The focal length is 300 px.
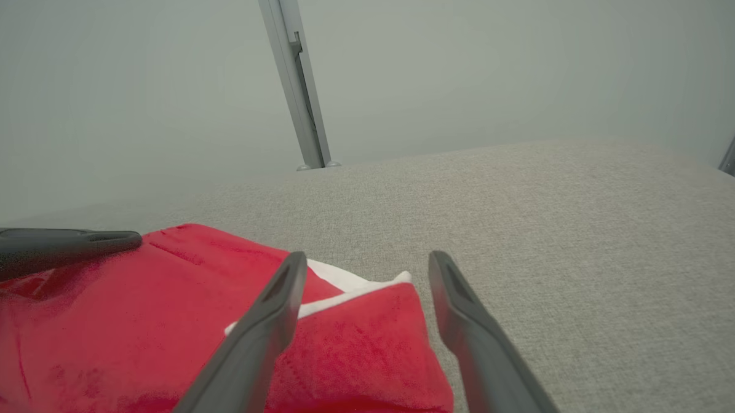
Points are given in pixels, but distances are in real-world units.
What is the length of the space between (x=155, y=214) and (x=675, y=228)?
0.481 metres

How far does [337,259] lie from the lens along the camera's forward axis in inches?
8.84

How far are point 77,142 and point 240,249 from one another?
2.573 ft

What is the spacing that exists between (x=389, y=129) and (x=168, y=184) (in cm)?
56.7

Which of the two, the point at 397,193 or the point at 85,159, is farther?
the point at 85,159

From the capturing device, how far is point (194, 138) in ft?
2.304

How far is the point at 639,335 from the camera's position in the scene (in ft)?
0.492

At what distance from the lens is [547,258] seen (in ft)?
0.667

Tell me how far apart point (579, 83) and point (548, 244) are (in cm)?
58.6

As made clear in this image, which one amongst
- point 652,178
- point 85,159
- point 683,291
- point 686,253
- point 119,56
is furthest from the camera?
point 85,159

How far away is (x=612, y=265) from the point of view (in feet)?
0.628

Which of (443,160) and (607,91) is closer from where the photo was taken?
(443,160)

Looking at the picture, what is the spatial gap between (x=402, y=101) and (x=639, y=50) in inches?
18.29

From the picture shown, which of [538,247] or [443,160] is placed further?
[443,160]

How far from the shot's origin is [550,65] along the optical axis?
0.618 metres

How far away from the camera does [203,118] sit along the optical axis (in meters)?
0.679

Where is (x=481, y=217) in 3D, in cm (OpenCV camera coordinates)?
(9.4, 0.9, 25.3)

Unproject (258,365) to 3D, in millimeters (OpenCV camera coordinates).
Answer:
(-25, 35, 64)

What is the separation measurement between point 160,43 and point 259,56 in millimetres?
196

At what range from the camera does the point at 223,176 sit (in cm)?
74.8

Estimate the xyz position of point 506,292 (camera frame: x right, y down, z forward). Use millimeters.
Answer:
(85, 53, 183)

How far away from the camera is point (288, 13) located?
0.586 m

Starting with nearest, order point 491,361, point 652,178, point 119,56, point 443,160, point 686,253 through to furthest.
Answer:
1. point 491,361
2. point 686,253
3. point 652,178
4. point 443,160
5. point 119,56
